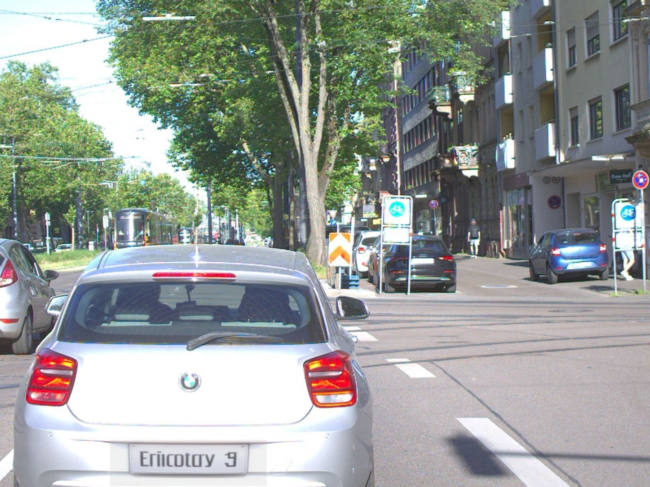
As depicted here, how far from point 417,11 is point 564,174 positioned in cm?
1176

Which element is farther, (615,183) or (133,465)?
(615,183)

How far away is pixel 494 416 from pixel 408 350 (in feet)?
21.0

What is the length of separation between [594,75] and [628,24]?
4793 mm

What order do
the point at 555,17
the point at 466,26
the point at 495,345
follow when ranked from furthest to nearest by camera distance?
the point at 555,17, the point at 466,26, the point at 495,345

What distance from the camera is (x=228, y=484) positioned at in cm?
674

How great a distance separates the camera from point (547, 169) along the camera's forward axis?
6313 cm

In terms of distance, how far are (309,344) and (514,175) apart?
64009 millimetres

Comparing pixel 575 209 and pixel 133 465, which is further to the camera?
pixel 575 209

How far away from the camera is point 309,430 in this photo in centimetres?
674

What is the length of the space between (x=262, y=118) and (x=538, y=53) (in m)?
16.1

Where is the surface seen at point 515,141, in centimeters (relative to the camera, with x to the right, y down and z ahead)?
(836, -445, 6788)

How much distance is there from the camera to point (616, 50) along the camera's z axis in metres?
49.6

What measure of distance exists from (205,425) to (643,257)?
37.4m

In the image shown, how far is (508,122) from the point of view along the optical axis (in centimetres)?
7231

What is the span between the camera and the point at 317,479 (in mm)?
6658

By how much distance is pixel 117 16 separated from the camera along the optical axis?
48425 millimetres

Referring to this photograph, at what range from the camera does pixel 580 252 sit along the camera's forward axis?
43571mm

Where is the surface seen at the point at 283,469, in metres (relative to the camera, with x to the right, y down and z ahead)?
(-0.19, 1.03, 7.07)

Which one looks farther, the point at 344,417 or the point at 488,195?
the point at 488,195

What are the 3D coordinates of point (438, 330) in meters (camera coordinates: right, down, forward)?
(1.62, 1.23, 21.95)

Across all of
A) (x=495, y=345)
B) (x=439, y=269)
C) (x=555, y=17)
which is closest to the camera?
(x=495, y=345)

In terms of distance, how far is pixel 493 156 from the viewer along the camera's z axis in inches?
3032
